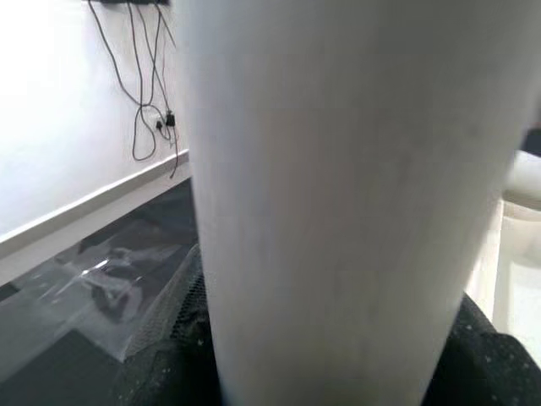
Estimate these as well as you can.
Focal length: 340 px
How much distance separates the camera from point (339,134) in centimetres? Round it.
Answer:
4 cm.
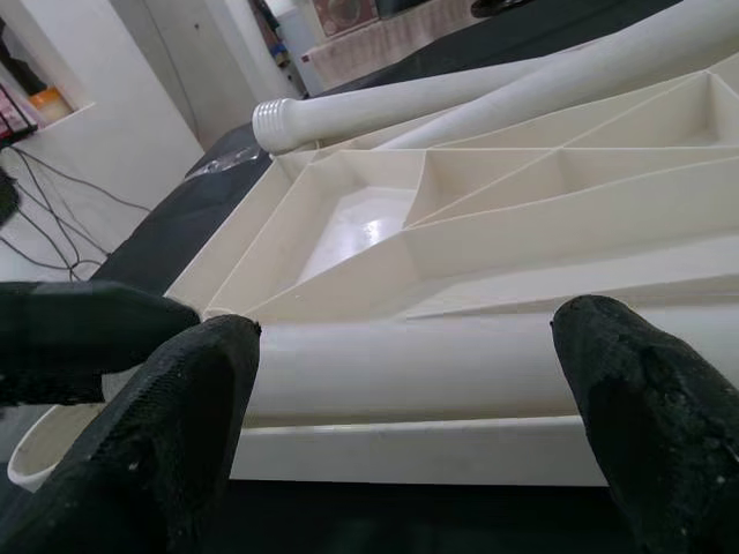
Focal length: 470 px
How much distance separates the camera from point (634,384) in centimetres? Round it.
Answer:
7 cm.
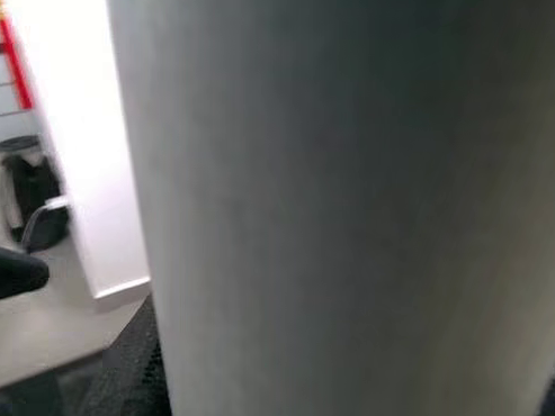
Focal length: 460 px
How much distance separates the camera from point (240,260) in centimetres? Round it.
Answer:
5 cm.
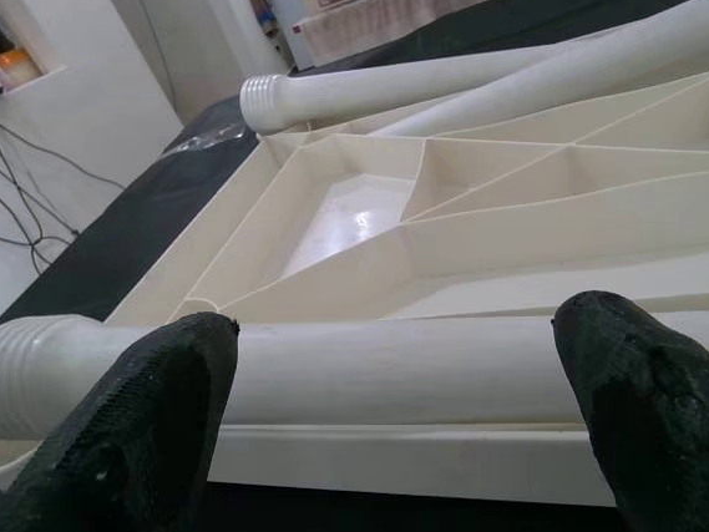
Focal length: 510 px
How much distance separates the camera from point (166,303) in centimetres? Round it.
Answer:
30 cm.
